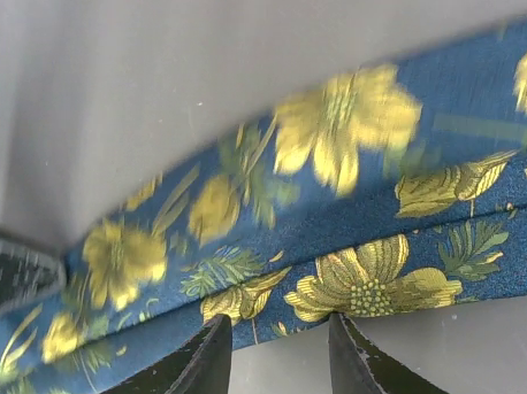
After going 3 cm forward, am I still short of the blue floral fabric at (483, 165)? Return a boolean.
Answer:
False
To grab the blue floral fabric, do I steer left or right?
Answer:
Right.
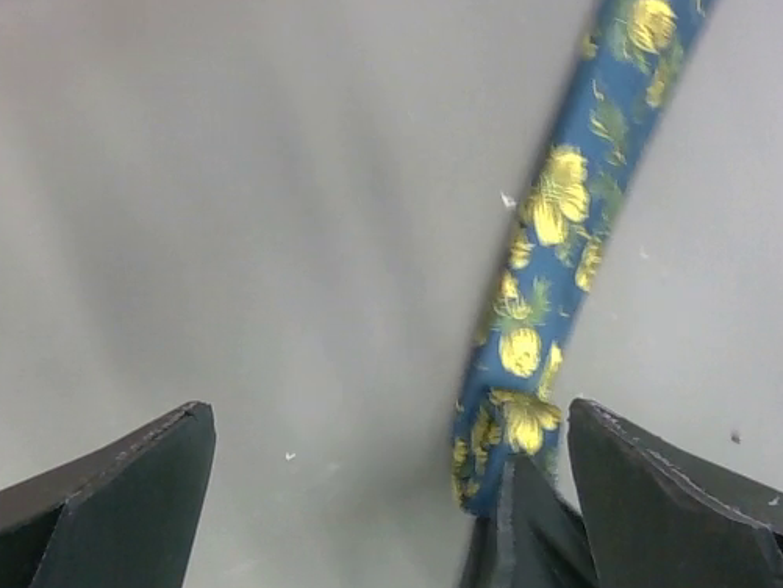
After going 34 cm forward, am I still short of the blue floral fabric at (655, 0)? Return a boolean.
Answer:
False
To grab the blue floral fabric, do I steer left or right?
Answer:
Right.
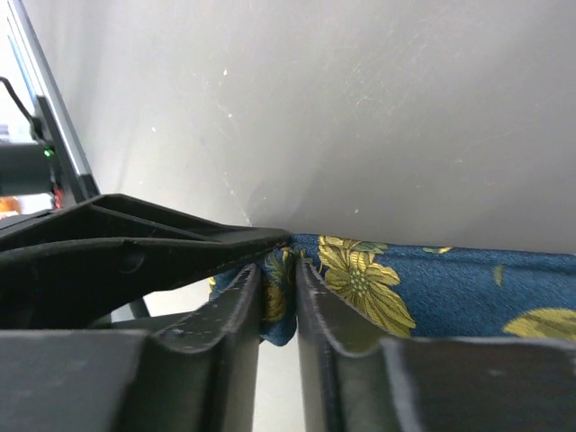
To grab the blue floral fabric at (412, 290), do I steer left or right?
Answer:
Right.
